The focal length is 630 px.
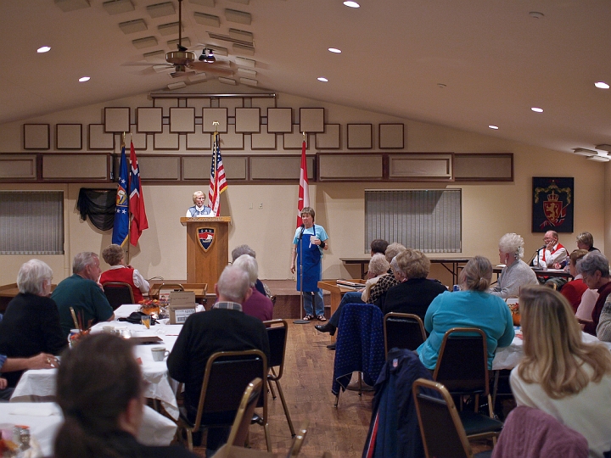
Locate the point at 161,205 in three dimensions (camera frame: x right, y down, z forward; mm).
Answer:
(-2526, -410, 11086)

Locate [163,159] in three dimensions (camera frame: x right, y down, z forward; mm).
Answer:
(-2485, -1209, 11039)

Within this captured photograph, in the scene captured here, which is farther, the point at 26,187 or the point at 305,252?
the point at 26,187

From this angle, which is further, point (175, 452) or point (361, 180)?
point (361, 180)

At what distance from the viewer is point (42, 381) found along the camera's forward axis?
3186 mm

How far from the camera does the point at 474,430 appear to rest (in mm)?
3055

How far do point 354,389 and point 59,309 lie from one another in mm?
2561

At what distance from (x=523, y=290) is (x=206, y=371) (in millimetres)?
1580

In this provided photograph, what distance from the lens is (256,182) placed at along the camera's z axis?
11133 mm

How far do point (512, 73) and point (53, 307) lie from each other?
209 inches

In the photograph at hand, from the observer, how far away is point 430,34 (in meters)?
6.10

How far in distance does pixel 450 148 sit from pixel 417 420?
9.08m

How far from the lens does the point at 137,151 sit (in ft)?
36.3

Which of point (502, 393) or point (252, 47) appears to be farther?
point (252, 47)

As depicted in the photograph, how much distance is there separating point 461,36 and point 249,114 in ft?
18.7

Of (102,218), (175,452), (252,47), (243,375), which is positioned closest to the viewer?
(175,452)

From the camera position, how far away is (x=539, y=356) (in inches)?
82.7

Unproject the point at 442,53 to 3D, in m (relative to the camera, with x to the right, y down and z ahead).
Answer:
(1.45, -1.86, 6.69)

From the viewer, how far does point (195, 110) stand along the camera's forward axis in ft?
36.4

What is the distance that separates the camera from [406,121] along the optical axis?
441 inches

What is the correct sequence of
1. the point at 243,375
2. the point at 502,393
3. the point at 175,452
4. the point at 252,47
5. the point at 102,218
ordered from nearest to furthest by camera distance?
the point at 175,452 < the point at 243,375 < the point at 502,393 < the point at 252,47 < the point at 102,218

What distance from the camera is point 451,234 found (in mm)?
11266

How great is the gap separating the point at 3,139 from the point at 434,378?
9708 millimetres
